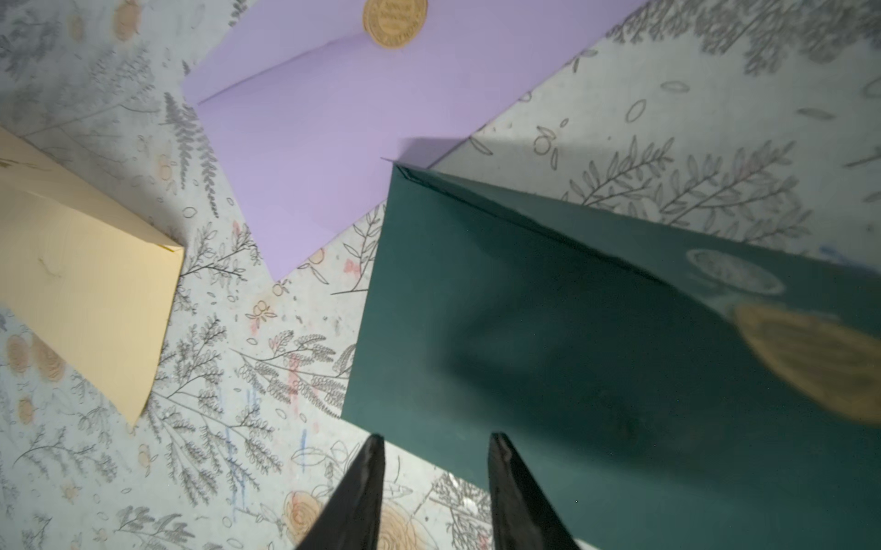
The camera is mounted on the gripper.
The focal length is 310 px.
1. Starting your eye at the dark green envelope located at 546,325 in the image and moving it to the gold seal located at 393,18, does your gaze move left or right?
[A] right [B] left
B
2. In the camera image, which way should you move to go from the gold seal toward the dark green envelope located at 546,325, left or right?
[A] right [B] left
A
